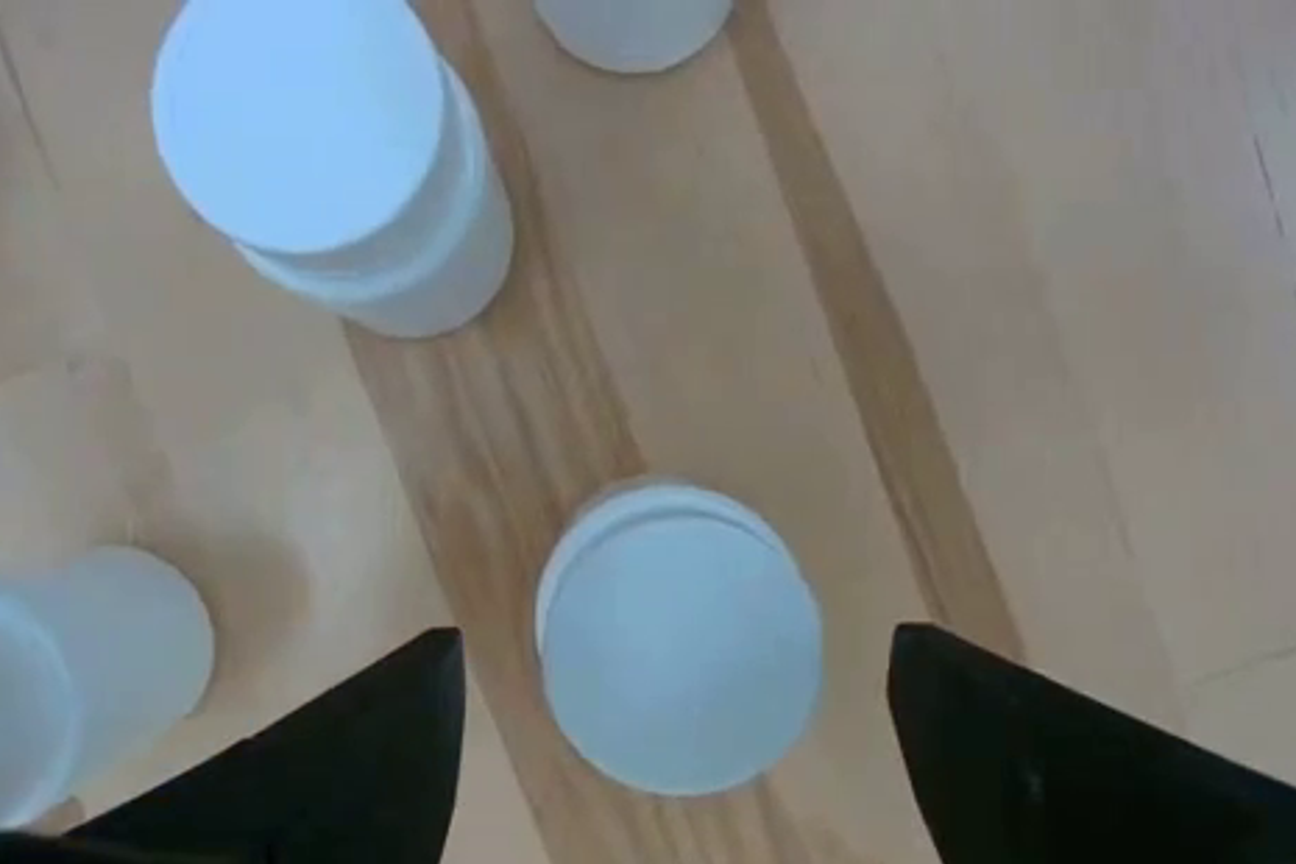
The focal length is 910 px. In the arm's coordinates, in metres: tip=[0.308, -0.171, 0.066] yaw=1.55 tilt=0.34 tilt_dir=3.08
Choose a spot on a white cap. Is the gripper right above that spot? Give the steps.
White cap: at (675, 603)
Going straight down, the gripper lands at: (688, 666)
Offset right in the picture ≈ -0.001 m
Offset up in the picture ≈ 0.007 m
Picture right, in the arm's axes = (cos(yaw), sin(yaw)) = (cos(1.55), sin(1.55)) = (0.021, 1.000)
Picture up, in the arm's axes = (-sin(yaw), cos(yaw)) = (-1.000, 0.021)
Move = offset right × picture right + offset up × picture up = -0.001 × (0.021, 1.000) + 0.007 × (-1.000, 0.021) = (-0.007, -0.001) m
New position = tip + move = (0.308, -0.171) + (-0.007, -0.001) = (0.301, -0.172) m
Length of the move = √((-0.007)² + (-0.001)²) = 0.007 m
Lined up (within 0.02 m)? 0.007 < 0.02, so yes
